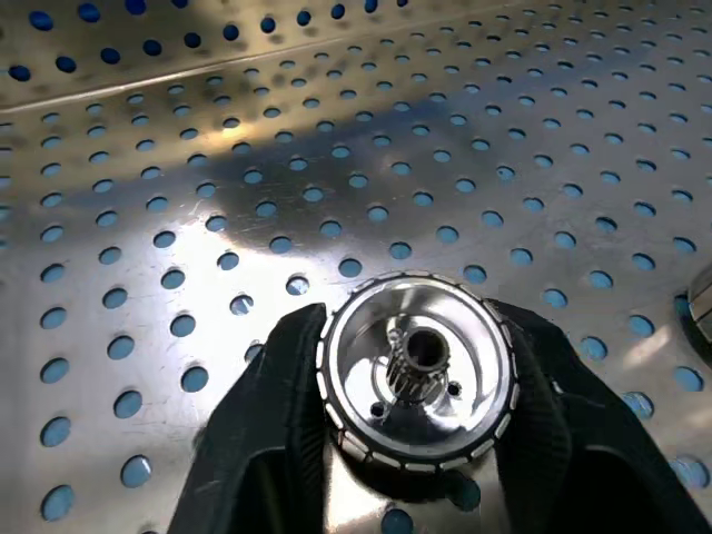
Can you tell how far the metal rollers at pixel column 417, row 373 is from the camera? Around 7.5 centimetres
Tell me how far into the scene the spot at pixel column 225, row 191 sits, measured from the camera. Around 15.2 centimetres
I want to know how far the spot at pixel column 635, row 378 is from the camera. Around 11.2 centimetres
What distance separates the spot at pixel column 97, row 312 from the camera? Around 12.1 centimetres
distance from the spot at pixel column 225, row 191 to the metal rollers at pixel column 417, row 373? Around 10.4 centimetres
Which is the far one, the spot at pixel column 199, row 27 or the spot at pixel column 463, row 517? The spot at pixel column 199, row 27
